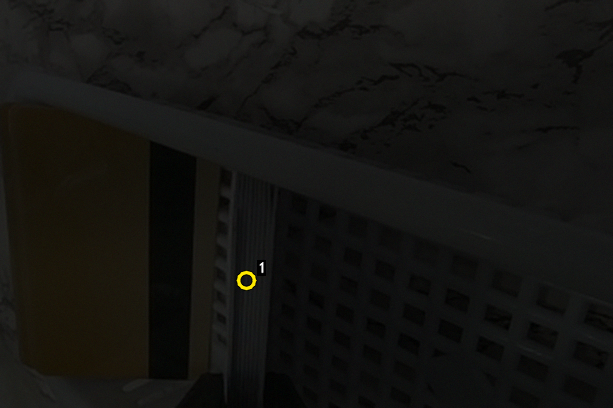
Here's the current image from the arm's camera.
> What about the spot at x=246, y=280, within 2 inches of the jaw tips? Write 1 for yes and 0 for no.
1
